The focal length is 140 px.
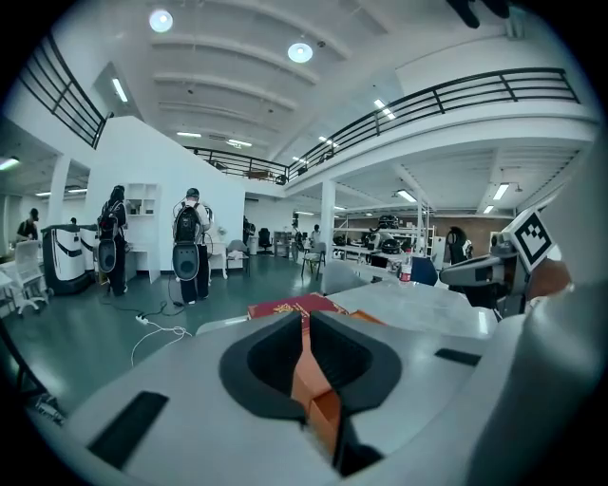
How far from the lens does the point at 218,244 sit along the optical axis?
2619mm

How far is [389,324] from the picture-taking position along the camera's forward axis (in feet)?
1.332

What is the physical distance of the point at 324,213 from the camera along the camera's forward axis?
11.308ft

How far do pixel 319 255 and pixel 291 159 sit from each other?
17.403ft

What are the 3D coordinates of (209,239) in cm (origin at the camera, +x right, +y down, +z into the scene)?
(-188.4, -3.8, 255.0)

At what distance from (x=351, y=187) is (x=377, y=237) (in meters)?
2.397

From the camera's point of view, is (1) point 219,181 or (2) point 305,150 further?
(2) point 305,150

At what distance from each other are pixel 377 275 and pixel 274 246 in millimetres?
4387

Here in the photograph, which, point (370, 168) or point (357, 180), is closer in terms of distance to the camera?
point (370, 168)

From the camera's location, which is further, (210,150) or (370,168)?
(210,150)

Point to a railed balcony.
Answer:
[446, 95]

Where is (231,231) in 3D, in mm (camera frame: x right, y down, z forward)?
(-1662, -239, 3056)

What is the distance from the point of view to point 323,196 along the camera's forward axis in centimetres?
347.2

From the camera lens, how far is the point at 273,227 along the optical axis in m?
5.759

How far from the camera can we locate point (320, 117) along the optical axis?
11.868 ft

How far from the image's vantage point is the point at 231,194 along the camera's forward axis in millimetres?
3022

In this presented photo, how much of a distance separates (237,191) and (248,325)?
11.894 ft

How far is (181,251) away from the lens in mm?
1437
